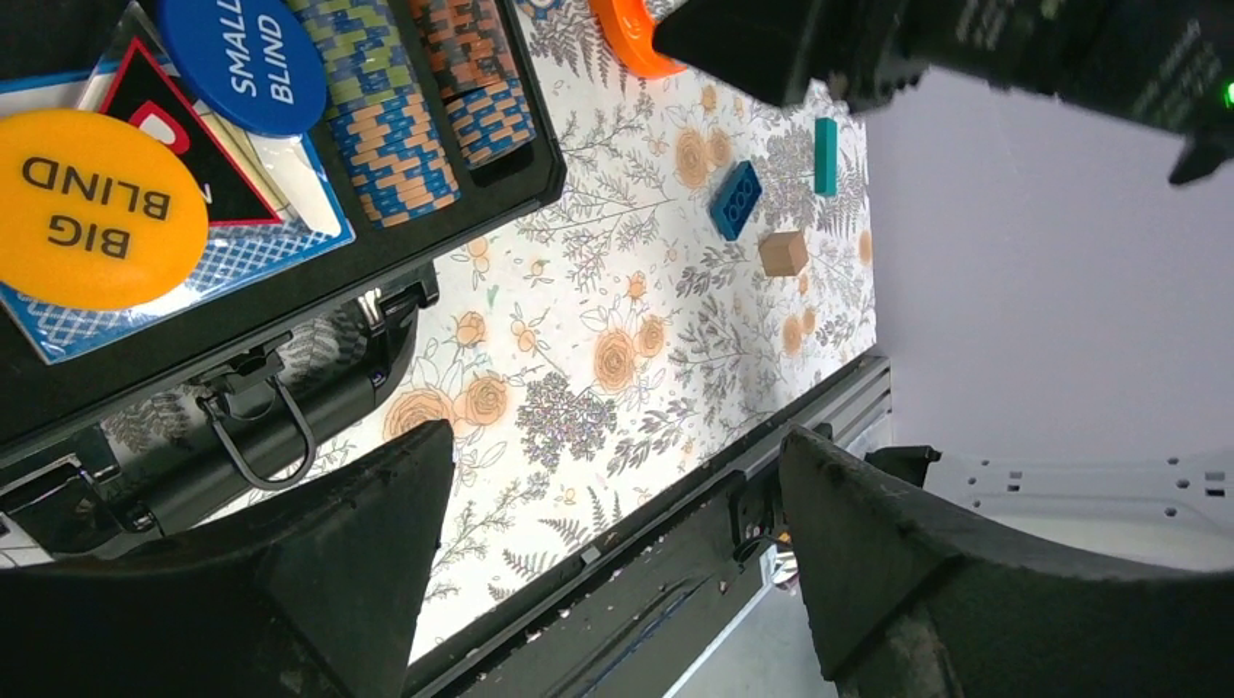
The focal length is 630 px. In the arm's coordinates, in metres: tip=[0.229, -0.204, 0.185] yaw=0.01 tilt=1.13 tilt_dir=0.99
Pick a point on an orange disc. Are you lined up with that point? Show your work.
Orange disc: at (101, 195)
Spot straight below the gripper: (323, 395)
Gap right in the image ≈ -0.078 m
Gap up in the image ≈ 0.059 m
Image right, in the arm's axes = (cos(yaw), sin(yaw)) = (cos(0.01), sin(0.01)) = (1.000, 0.010)
Image up, in the arm's axes = (-sin(yaw), cos(yaw)) = (-0.010, 1.000)
Move = gap right · image right + gap up · image up = -0.078 · (1.000, 0.010) + 0.059 · (-0.010, 1.000) = (-0.079, 0.058) m
New position = tip + move = (0.229, -0.204) + (-0.079, 0.058) = (0.150, -0.146) m
Length of the move = √((-0.079)² + 0.058²) = 0.098 m
Lined up (within 0.02 m)? 0.098 ≥ 0.02, so no
